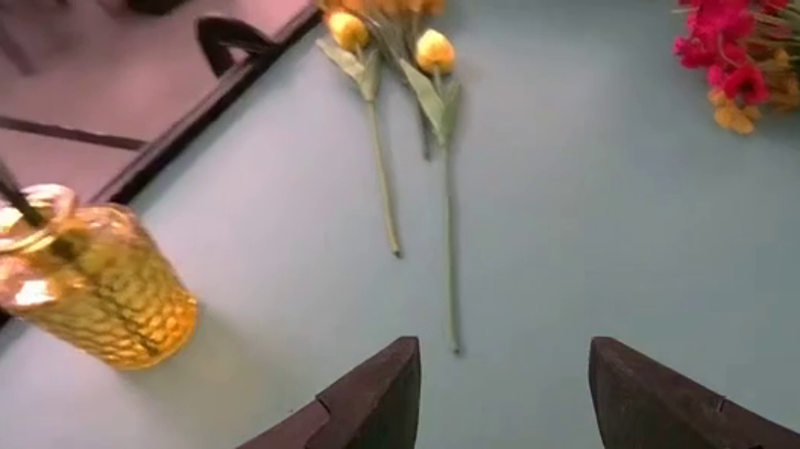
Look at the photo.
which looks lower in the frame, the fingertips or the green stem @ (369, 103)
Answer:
the fingertips
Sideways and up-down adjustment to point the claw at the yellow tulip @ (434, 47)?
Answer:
left by 4.0 cm, then up by 9.9 cm
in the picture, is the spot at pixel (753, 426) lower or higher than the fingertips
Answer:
lower
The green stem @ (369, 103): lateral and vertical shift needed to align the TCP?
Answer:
left by 9.7 cm, then up by 5.2 cm
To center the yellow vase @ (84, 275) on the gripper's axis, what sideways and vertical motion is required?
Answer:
left by 20.0 cm, then down by 2.6 cm
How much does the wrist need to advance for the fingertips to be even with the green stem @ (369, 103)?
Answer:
36.2 cm
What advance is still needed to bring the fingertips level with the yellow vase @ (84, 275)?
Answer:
13.0 cm
